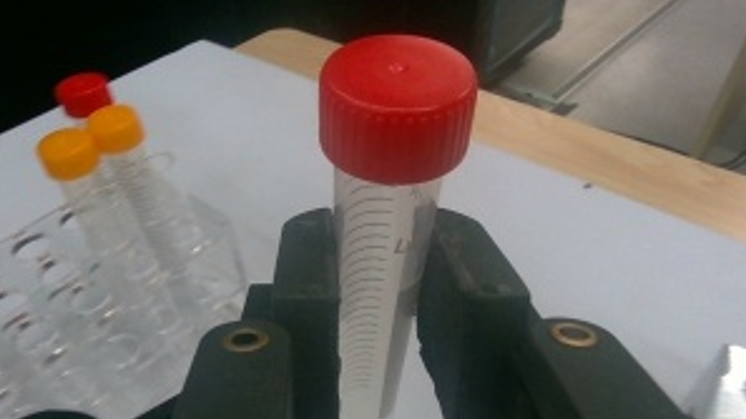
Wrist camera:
Would you mind estimating how wide the red cap @ (395, 79) is, in cm? Just the number.
1.8
What's the camera's distance to the red cap @ (395, 79), in cm? Just the number.
6.5
